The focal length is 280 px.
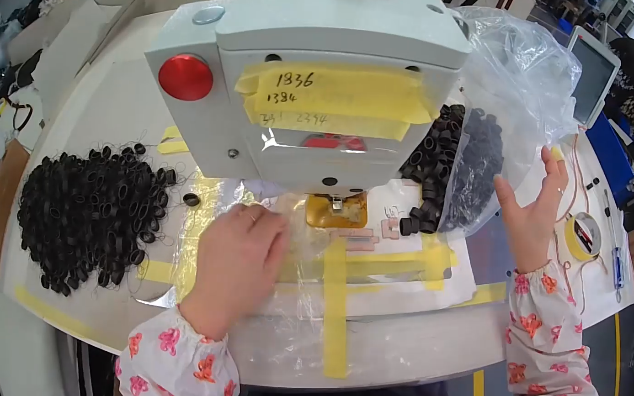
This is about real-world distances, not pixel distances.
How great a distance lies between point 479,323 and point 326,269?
0.20m

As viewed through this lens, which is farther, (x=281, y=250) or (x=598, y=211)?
(x=598, y=211)

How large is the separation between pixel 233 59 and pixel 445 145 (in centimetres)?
32.7

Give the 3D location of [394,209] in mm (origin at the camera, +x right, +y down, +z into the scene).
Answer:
(96, 14, 339)

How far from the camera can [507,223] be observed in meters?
0.24

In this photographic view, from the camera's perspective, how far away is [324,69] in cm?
11.1

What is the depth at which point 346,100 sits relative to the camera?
0.12 meters

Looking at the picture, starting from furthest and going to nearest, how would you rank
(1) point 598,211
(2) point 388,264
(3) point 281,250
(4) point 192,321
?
1. (1) point 598,211
2. (2) point 388,264
3. (3) point 281,250
4. (4) point 192,321

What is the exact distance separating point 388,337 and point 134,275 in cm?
31.5

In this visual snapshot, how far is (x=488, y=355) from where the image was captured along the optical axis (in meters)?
0.26

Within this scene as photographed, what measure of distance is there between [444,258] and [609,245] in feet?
1.42

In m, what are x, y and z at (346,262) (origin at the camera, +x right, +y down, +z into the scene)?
(0.033, 0.072, 0.307)

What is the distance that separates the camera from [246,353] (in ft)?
0.85

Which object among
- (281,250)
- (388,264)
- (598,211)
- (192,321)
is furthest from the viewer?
(598,211)

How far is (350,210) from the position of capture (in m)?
0.34

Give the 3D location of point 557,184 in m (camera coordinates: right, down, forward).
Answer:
(0.256, -0.016, 0.219)

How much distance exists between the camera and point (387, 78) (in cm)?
11.3

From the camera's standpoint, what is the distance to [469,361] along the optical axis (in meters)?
0.26

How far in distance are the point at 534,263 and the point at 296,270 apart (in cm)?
26.2

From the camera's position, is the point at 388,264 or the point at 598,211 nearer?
the point at 388,264

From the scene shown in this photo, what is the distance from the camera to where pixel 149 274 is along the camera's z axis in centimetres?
29.1

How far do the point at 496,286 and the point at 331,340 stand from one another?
0.23 m
